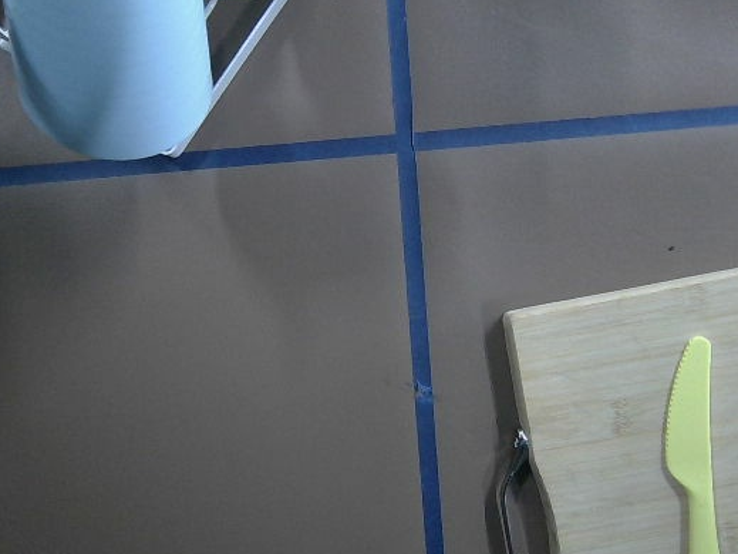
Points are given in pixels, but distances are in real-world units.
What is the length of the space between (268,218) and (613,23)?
206 mm

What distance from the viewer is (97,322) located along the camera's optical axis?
350mm

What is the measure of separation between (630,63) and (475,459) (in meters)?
0.223

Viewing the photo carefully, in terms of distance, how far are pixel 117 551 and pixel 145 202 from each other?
0.192 m

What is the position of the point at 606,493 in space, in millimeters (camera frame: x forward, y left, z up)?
(347, -124, -113)

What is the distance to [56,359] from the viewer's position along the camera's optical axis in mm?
350

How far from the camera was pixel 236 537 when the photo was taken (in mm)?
357

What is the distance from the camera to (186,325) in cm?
35.2

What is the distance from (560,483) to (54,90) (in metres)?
0.297

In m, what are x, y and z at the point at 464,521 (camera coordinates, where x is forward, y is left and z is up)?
(0.360, -0.052, -0.133)

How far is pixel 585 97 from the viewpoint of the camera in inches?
13.87

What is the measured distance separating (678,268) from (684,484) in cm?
11.3

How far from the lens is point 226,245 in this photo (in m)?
0.351

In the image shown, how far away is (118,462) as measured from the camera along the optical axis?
35.3cm

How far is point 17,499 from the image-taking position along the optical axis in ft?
1.156

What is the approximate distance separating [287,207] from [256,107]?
2.15 inches

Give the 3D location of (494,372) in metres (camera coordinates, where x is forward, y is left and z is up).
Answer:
(0.357, -0.067, -0.051)

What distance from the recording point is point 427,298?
1.164 ft
